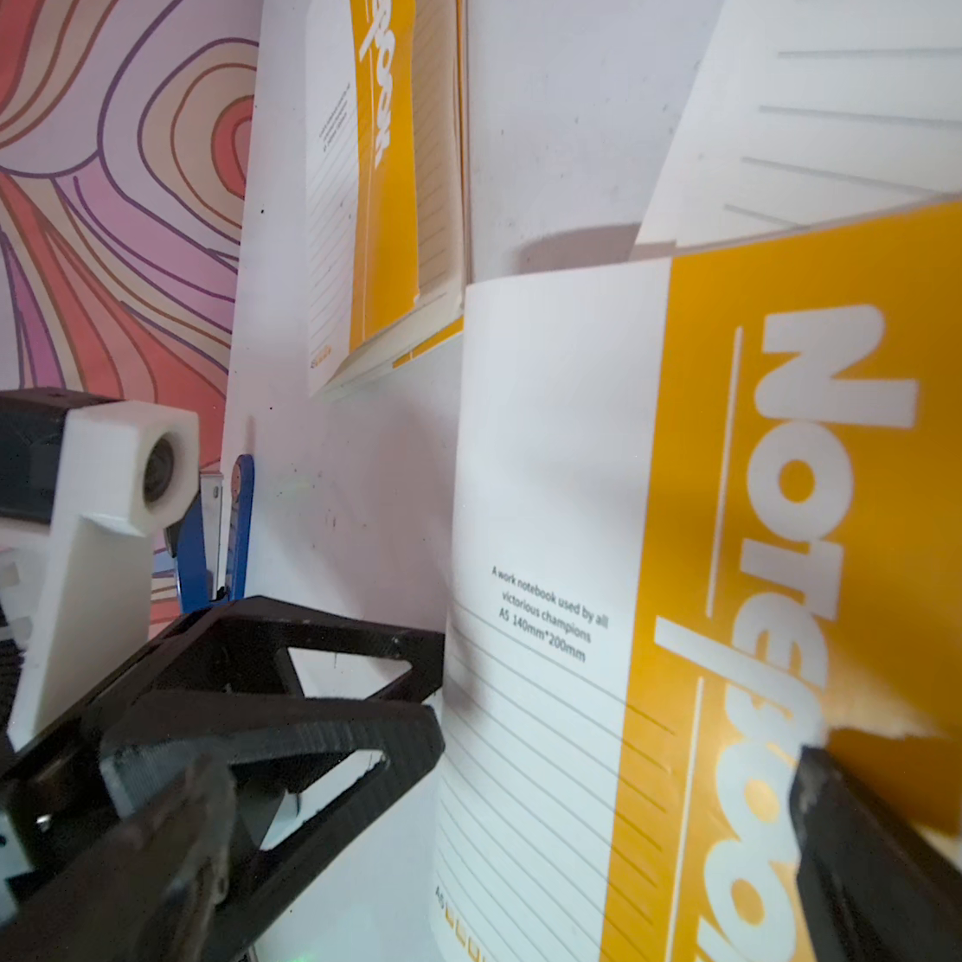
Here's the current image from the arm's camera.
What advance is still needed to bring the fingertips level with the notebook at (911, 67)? Looks like 5.0 centimeters.
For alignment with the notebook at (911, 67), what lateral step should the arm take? Probably 6.3 centimeters to the right.
